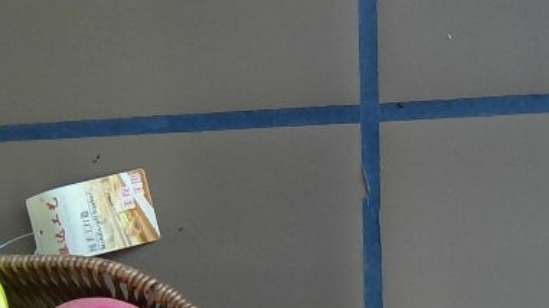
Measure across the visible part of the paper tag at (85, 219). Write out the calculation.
True span ≈ 7.1 cm
Edge pixels: (32, 232), (151, 204)
Span in the image = √((151 - 32)² + (232 - 204)²) = 122 px
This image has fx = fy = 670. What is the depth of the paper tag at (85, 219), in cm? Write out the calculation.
Distance = focal length × true span / span in the image = 670 × 7.1 / 122 = 39.0 cm
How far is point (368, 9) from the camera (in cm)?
35.8
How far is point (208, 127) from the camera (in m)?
0.37
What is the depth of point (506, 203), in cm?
35.1
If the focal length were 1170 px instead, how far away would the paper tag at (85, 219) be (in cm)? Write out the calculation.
Distance = focal length × true span / span in the image = 1170 × 7.1 / 122 = 68.1 cm
